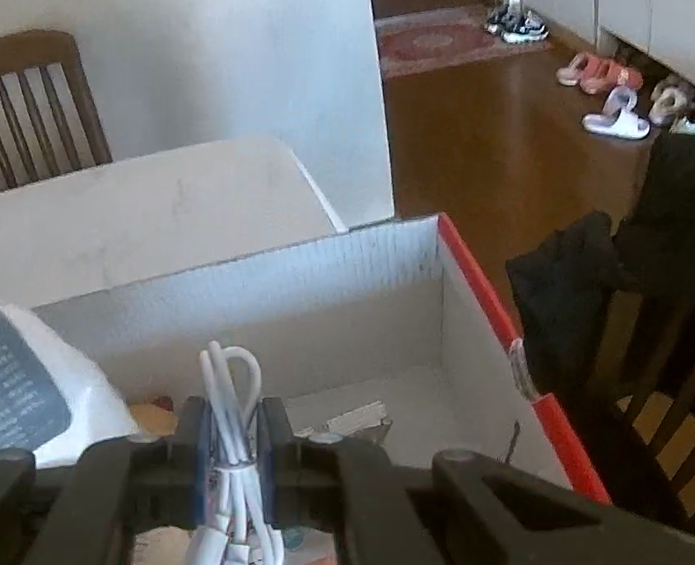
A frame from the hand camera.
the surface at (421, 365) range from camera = 14.3 inches
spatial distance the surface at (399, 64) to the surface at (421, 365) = 90.8 inches
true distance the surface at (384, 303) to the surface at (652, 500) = 19.3 inches
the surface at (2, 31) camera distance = 39.9 inches
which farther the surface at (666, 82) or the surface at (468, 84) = the surface at (468, 84)
